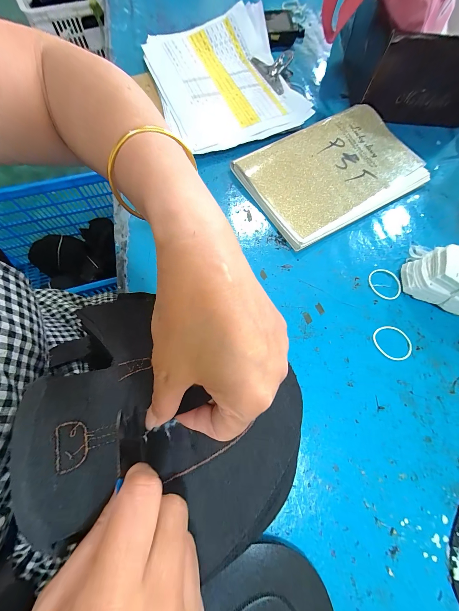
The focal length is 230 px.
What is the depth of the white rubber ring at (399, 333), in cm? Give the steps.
Endpoints: (373, 343), (411, 343)
Real span: about 4.6 cm
Span in pixels = 411 - 373 = 38 px
Distance = focal length * real span / span in pixels = 230 * 4.6 / 38 = 27.8 cm
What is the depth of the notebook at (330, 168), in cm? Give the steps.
Endpoints: (261, 209), (396, 137)
Real span: about 23.6 cm
Span in pixels = sqrt((396 - 261)^2 + (209 - 137)^2) = 153 px
Distance = focal length * real span / span in pixels = 230 * 23.6 / 153 = 35.5 cm
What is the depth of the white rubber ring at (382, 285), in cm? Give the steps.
Endpoints: (368, 284), (401, 284)
Real span: about 4.3 cm
Span in pixels = 401 - 368 = 33 px
Distance = focal length * real span / span in pixels = 230 * 4.3 / 33 = 30.0 cm
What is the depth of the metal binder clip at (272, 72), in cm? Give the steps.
Endpoints: (281, 54), (281, 95)
Real span: about 7.5 cm
Span in pixels = 95 - 54 = 41 px
Distance = focal length * real span / span in pixels = 230 * 7.5 / 41 = 42.1 cm
